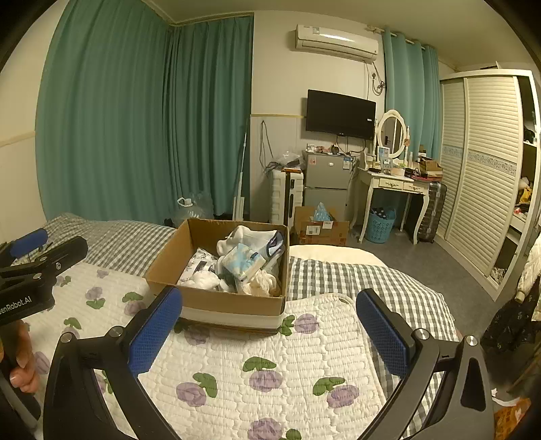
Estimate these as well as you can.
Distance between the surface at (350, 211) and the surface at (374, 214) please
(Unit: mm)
Approximately 317 mm.
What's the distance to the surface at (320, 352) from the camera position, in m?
The surface at (320, 352) sits about 0.281 m away.
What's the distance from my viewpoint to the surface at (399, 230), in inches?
Estimated at 85.1 in.
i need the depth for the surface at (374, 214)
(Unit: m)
1.835 m or so.
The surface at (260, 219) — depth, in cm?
The surface at (260, 219) sits about 228.2 cm away.
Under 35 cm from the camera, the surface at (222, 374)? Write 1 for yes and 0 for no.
1
